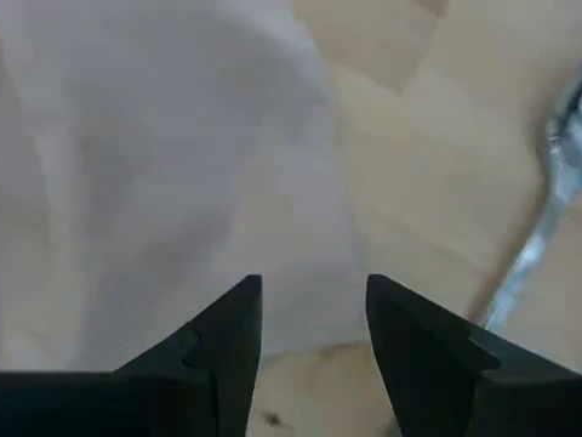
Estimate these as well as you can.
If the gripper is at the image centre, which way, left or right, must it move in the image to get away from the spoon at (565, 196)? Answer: left
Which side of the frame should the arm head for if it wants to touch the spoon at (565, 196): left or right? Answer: right
